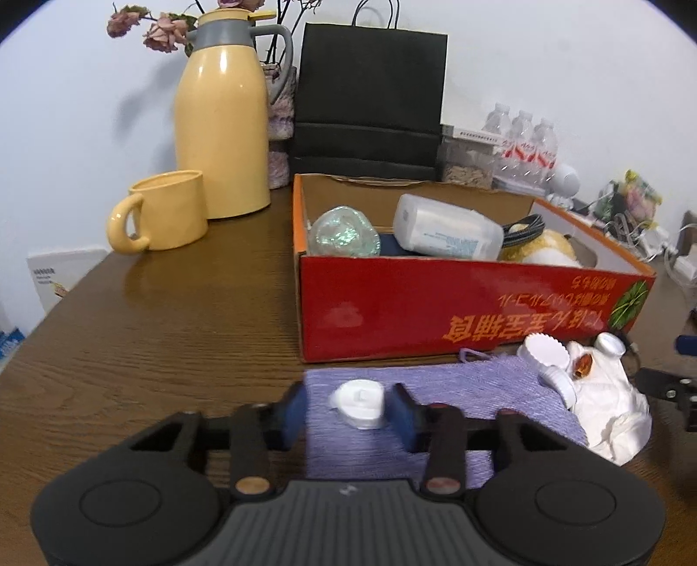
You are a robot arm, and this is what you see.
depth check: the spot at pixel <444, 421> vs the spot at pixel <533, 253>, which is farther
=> spot at pixel <533, 253>
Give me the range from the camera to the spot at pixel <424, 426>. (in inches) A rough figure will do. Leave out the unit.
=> 4
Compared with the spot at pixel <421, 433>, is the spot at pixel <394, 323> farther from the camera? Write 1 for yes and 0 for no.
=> 1
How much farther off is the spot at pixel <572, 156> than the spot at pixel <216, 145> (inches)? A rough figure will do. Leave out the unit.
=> 10
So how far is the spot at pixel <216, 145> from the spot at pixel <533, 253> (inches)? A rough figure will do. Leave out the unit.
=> 15
